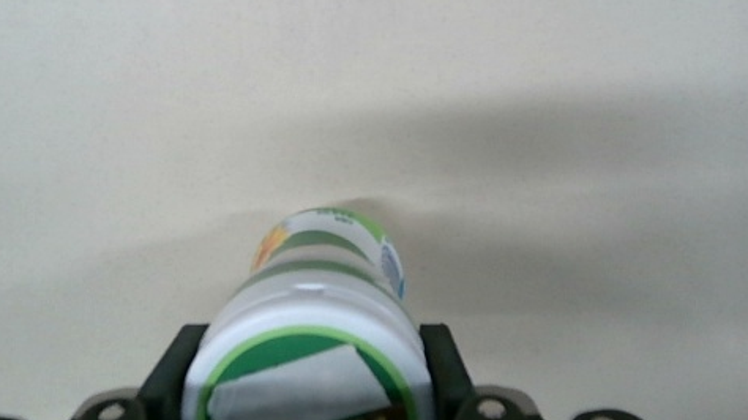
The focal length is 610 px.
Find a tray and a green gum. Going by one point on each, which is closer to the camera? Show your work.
Tray: pixel (600, 73), depth ≈ 22.9 cm
Green gum: pixel (308, 382), depth ≈ 12.5 cm
Compare the depths: 12.5 < 22.9
Closer: green gum
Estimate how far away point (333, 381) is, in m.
0.125
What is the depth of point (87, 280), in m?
0.247
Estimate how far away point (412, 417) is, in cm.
12.5
